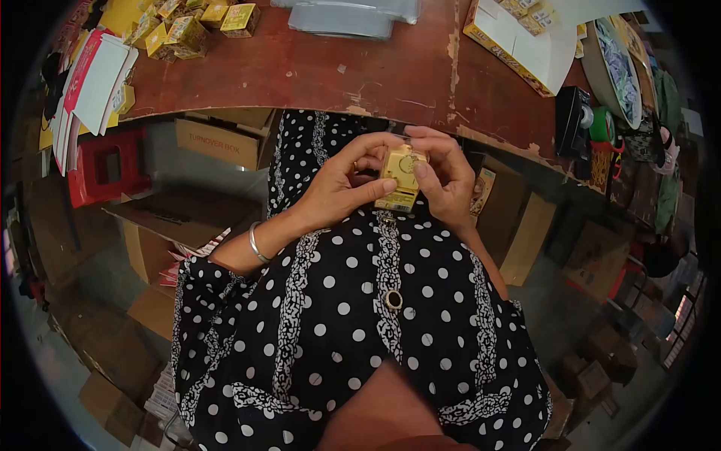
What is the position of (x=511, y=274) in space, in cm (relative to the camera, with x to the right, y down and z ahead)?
(65.9, 25.0, 82.7)

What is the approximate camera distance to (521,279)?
2.748 ft

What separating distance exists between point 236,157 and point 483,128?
75.0 cm

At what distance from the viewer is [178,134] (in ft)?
2.112

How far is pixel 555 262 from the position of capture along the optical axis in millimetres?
1042

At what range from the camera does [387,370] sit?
153mm

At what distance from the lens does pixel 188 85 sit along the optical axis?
26.1 centimetres

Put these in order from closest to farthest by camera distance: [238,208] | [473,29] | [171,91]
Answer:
[473,29] → [171,91] → [238,208]

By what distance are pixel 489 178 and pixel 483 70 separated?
0.598m

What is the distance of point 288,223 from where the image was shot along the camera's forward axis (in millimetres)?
275

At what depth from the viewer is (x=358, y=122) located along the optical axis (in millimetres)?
452

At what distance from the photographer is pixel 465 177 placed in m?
0.248

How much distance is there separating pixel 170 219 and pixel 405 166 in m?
0.699

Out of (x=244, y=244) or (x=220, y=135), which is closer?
(x=244, y=244)

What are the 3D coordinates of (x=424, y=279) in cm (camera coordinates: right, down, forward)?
(6.0, 5.7, 20.2)

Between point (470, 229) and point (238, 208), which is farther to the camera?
point (238, 208)

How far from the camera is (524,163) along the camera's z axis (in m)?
1.005

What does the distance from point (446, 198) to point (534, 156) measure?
260 mm

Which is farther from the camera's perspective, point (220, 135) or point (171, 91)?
point (220, 135)

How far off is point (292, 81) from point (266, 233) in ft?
0.716

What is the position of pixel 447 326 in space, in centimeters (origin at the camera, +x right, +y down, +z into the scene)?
(7.7, 9.5, 17.7)

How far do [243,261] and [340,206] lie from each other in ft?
0.534

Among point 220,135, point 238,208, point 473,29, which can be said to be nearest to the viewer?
point 473,29
